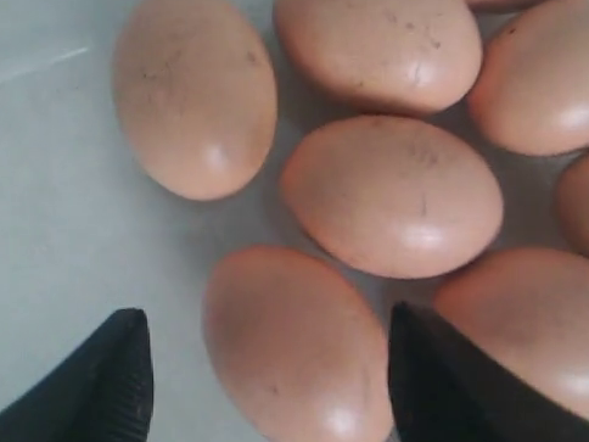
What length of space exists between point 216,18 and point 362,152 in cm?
4.8

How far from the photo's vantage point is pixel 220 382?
147 millimetres

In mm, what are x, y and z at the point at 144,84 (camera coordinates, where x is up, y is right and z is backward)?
(33, -36, -141)

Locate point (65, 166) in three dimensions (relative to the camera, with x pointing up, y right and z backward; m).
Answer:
(0.016, -0.069, -0.177)

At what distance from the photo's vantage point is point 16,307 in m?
0.173

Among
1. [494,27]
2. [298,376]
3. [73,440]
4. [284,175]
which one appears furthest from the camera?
[494,27]

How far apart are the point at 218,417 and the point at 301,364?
5.6 cm

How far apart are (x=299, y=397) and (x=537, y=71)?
10.1 cm

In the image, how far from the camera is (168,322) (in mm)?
181

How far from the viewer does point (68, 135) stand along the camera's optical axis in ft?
0.584

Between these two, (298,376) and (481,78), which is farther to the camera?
(481,78)

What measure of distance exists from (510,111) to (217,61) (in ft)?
0.256

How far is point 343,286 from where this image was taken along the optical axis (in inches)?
5.95

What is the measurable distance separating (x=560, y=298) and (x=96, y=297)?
0.126 meters

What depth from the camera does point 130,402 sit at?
0.087m

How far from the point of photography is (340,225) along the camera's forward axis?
0.478 ft

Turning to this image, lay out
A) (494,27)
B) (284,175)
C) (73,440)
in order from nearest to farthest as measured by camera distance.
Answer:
1. (73,440)
2. (284,175)
3. (494,27)

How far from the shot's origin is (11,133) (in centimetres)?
17.5

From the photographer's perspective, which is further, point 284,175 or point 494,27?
point 494,27

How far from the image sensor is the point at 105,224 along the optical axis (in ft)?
0.586

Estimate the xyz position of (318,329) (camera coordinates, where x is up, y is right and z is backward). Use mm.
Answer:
(-25, 5, -142)

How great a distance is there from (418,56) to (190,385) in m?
0.114

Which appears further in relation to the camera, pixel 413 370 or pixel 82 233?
pixel 82 233
